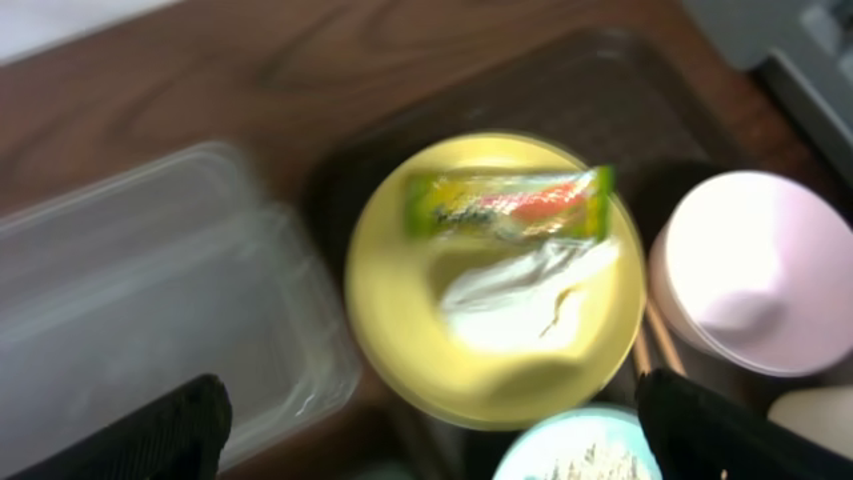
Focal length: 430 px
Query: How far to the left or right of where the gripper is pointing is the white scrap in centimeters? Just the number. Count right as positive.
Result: 5.9
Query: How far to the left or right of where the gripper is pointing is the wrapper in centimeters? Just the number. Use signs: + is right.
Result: 5.6
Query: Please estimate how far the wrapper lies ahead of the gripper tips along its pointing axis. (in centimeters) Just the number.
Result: 19.8
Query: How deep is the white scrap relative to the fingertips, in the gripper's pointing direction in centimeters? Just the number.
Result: 15.0
